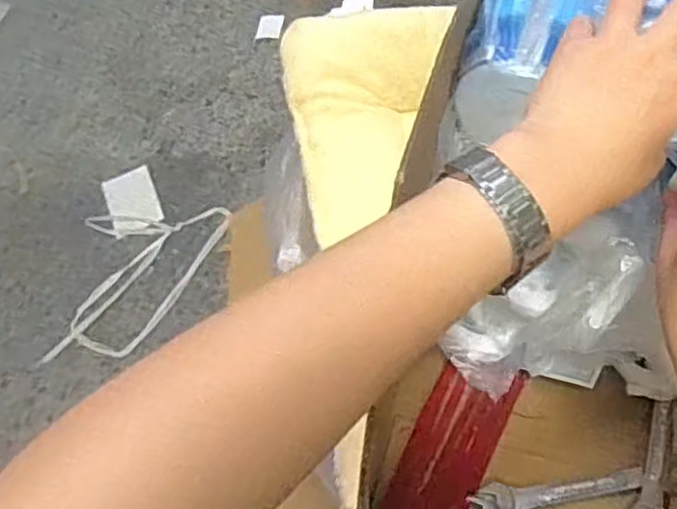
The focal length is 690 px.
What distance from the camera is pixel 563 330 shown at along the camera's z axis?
0.402 m

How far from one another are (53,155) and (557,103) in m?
1.186

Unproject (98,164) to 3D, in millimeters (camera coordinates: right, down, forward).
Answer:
(-397, -164, 1275)

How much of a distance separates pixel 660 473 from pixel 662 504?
18 mm

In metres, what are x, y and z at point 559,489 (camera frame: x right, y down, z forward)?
(0.140, 0.144, 0.436)

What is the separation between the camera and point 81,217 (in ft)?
3.961

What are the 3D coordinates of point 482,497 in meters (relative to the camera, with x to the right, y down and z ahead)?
(0.092, 0.146, 0.439)

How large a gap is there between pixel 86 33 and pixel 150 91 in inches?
10.81

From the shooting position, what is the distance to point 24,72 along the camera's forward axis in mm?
1439

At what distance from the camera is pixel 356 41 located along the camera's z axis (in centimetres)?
59.6

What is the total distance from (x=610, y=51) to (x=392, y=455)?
28.1cm

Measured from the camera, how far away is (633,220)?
1.304ft

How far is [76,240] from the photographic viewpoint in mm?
1190

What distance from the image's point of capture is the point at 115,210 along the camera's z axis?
121.2 cm

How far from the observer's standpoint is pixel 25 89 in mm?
1408

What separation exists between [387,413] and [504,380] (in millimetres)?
80

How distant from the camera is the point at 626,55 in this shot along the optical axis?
0.946 feet
